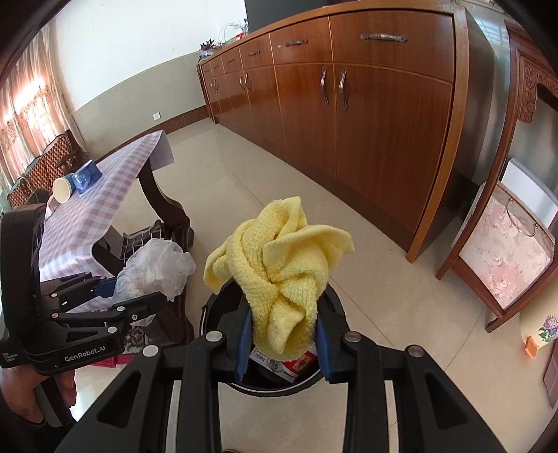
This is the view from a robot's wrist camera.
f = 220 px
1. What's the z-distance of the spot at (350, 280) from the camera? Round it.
about 63 centimetres
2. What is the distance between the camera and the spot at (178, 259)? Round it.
about 18 centimetres
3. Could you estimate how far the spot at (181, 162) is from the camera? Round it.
about 145 centimetres
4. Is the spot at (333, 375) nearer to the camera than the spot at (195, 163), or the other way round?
the spot at (333, 375)
